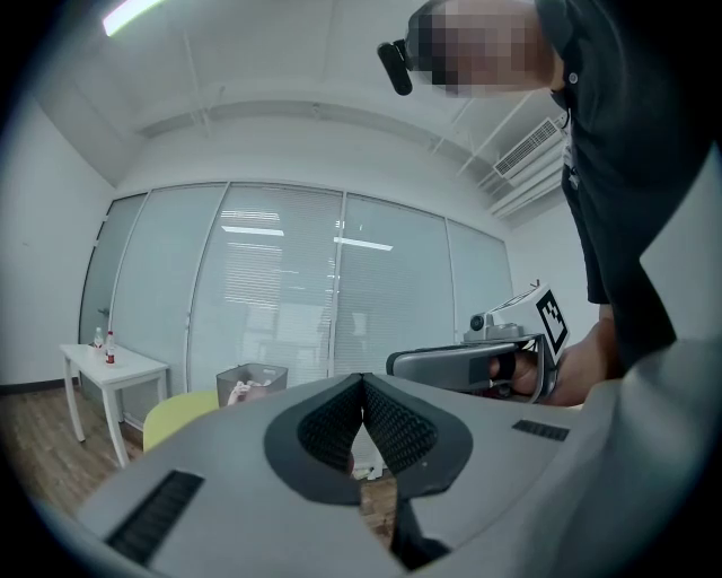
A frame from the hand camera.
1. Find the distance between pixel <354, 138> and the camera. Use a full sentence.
The camera depth at pixel <354, 138> is 160cm.
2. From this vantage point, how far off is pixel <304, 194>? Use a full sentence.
In this image, the depth of pixel <304, 194> is roughly 133cm.
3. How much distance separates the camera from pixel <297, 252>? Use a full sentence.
Pixel <297, 252> is at a depth of 122cm.
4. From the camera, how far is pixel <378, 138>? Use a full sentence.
Seen from the camera, pixel <378, 138> lies at a depth of 168cm.
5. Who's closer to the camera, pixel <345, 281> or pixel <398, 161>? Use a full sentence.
Of pixel <345, 281> and pixel <398, 161>, the lower depth value goes to pixel <345, 281>.
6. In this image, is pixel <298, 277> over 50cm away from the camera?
yes
